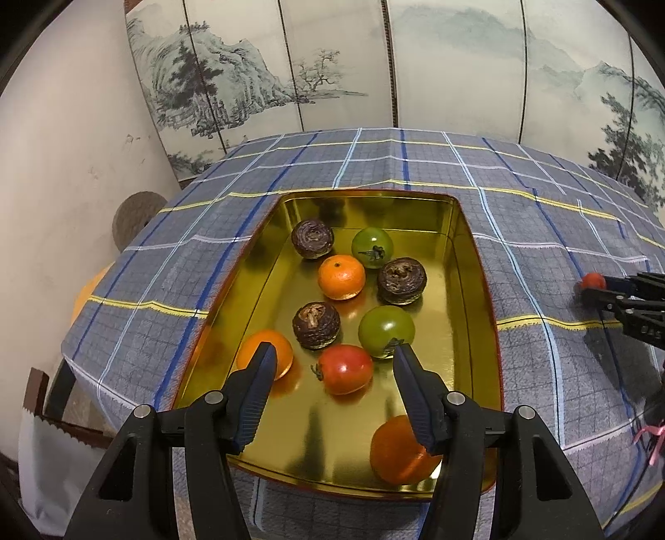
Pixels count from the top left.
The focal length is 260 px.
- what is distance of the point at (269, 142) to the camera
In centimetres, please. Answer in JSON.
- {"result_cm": 57.1}
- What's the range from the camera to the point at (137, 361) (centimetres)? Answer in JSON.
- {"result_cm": 18.8}
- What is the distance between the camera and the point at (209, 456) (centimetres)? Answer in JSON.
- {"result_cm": 4.9}
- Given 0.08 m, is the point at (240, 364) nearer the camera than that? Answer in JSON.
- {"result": false}
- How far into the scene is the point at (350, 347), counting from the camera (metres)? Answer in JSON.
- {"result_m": 0.153}
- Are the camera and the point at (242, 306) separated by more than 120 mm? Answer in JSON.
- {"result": true}
